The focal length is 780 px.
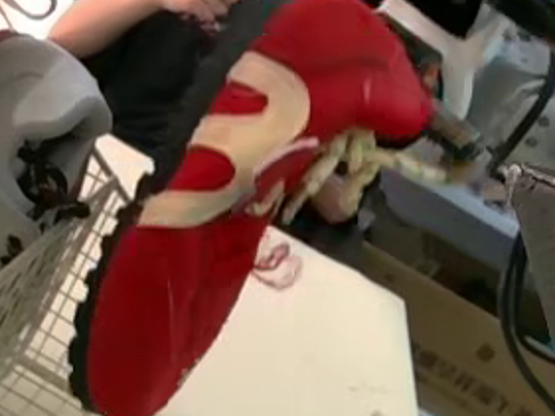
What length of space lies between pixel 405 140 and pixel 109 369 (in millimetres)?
133

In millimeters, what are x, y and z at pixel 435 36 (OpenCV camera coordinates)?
(67, -74, 337)

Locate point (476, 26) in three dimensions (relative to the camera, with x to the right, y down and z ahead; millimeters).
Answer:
(82, -76, 330)

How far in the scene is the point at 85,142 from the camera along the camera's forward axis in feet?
0.969

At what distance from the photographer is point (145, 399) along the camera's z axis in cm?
25.9

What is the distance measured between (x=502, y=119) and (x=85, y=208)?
0.208 metres

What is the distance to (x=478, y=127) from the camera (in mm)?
389

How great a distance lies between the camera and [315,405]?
580mm

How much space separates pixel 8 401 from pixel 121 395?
0.178 m

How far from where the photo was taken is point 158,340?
0.819 feet

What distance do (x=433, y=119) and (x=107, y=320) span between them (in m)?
0.153

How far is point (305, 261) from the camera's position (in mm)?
807

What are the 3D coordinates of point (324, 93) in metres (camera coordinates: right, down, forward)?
(0.015, -0.038, 0.258)

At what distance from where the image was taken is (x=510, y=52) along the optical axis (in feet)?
1.212

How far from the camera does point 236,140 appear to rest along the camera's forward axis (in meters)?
0.245

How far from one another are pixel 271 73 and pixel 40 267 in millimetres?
124

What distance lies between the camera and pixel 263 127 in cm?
24.9

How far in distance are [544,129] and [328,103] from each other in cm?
17.4
